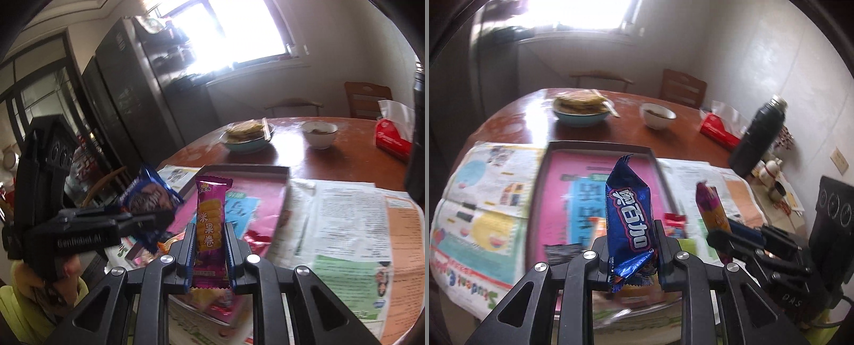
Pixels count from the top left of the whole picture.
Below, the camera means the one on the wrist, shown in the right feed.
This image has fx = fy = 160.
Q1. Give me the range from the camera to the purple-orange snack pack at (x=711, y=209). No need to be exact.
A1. ~5 inches

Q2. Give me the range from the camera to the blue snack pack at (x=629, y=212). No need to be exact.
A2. ~3 inches

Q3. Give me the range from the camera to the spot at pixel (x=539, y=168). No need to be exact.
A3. ~9 inches

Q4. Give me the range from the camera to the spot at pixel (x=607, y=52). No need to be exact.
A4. ~37 inches

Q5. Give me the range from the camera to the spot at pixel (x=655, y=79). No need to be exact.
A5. ~47 inches

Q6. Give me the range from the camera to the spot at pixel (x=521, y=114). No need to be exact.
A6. ~16 inches

